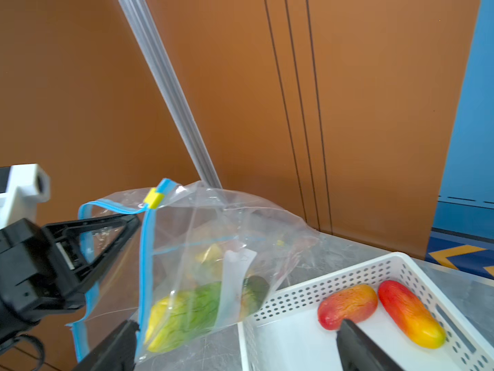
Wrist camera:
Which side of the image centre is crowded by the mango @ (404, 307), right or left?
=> Right
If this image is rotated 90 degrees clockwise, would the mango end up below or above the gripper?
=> Below
